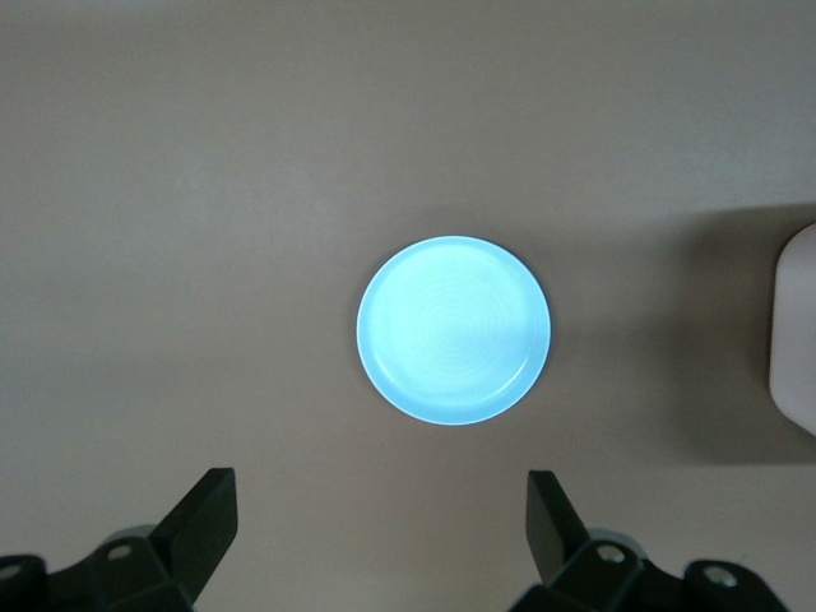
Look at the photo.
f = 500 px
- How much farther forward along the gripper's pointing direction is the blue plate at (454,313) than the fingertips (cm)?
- 33.0 cm
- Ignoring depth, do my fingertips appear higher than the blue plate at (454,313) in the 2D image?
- No
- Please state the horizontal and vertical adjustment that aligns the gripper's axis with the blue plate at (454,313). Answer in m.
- Right 0.052 m and up 0.032 m
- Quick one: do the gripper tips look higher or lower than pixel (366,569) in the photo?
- Higher
